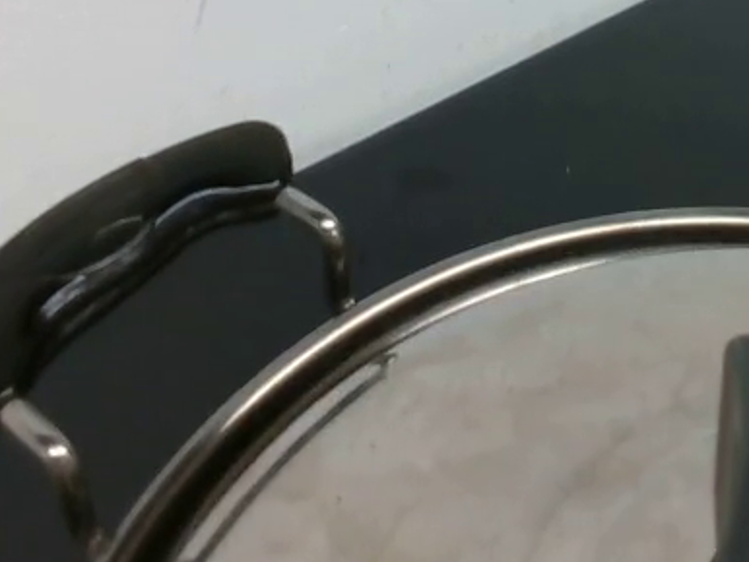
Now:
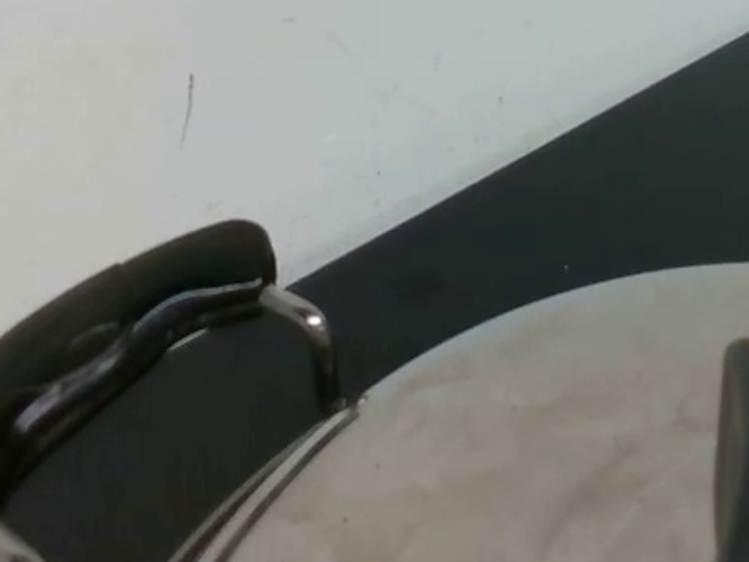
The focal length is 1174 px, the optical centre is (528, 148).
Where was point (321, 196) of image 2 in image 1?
[330, 86]
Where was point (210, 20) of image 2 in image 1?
out of view
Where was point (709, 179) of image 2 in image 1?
[714, 90]
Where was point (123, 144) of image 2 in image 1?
[137, 25]
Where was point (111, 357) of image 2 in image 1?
[135, 249]
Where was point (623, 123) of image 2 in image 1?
[633, 28]
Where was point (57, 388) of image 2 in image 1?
[81, 278]
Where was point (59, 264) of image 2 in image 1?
[71, 140]
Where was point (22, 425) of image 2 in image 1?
[47, 312]
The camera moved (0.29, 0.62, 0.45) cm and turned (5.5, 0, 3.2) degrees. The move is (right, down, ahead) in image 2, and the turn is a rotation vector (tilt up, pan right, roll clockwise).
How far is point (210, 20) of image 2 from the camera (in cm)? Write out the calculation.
In image 1: out of view, so can't triangulate
Depth ~ 40.4 cm
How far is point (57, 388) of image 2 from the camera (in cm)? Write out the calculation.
In image 1: (81, 278)
Lens distortion: small
Corrected for the turn = (81, 278) rotated by (-5.5, 0, -3.2) degrees = (85, 419)
Parallax in y = 419 - 388 = 31 px
Pixels from centre = 419 - 148 = 271 px
Depth = (focal length * move down - pixels from centre * move ahead) / parallax = (1174 * 0.62 - 271 * 0.45) / 31 = (727.88 - 121.95) / 31 = 605.93 / 31 = 19.5 cm
